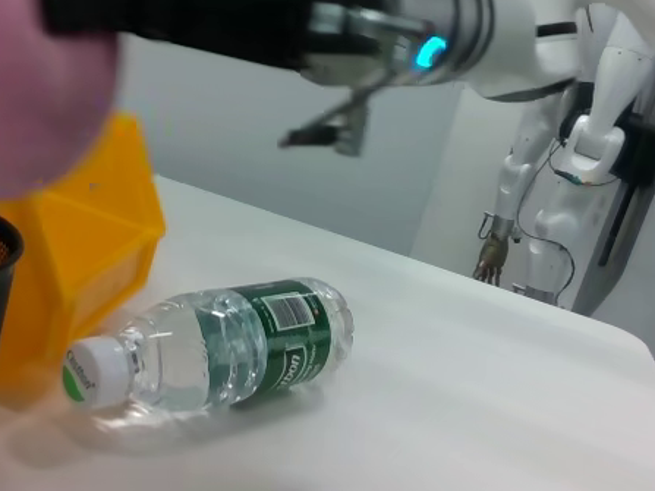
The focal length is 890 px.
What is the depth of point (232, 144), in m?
0.922
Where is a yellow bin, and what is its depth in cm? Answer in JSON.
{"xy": [93, 229], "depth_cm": 53.2}
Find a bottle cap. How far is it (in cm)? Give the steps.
Pixel: (95, 365)
Endpoints: (97, 337), (97, 408)
Size in the image = 408 - 337 = 71 px
True size: about 3.1 cm
Depth = focal length * true size / size in the image = 890 * 3.1 / 71 = 38.9 cm
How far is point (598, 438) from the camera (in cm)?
56.8
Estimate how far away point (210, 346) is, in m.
0.440
